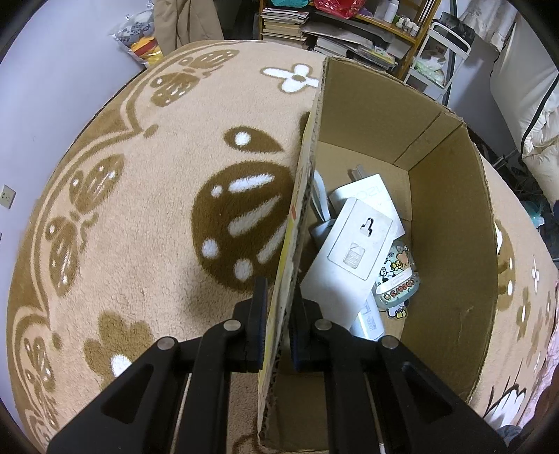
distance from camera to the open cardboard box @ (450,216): 14.8 centimetres
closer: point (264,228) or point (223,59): point (264,228)
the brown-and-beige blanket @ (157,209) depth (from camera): 19.0 centimetres
